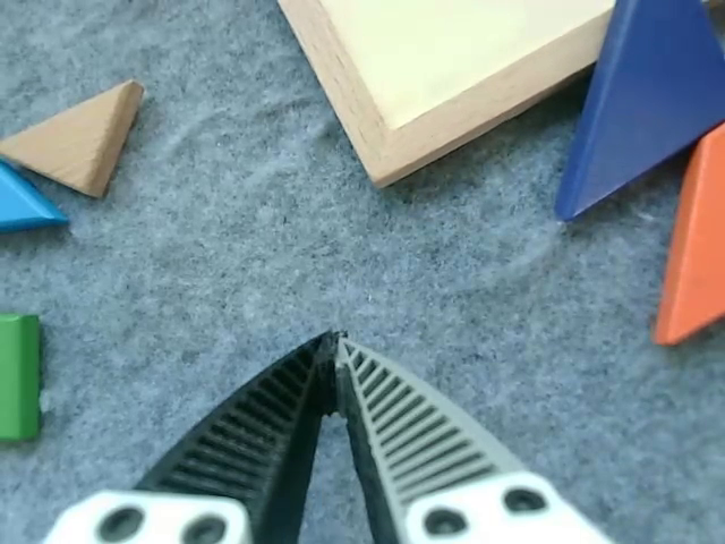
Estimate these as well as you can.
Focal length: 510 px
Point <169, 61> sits 5.8 in from the camera.
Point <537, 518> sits 2.8 in from the camera.
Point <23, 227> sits 5.9 in from the camera.
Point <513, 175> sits 5.1 in from the camera.
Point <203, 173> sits 5.7 in from the camera.
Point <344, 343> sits 4.8 in from the camera.
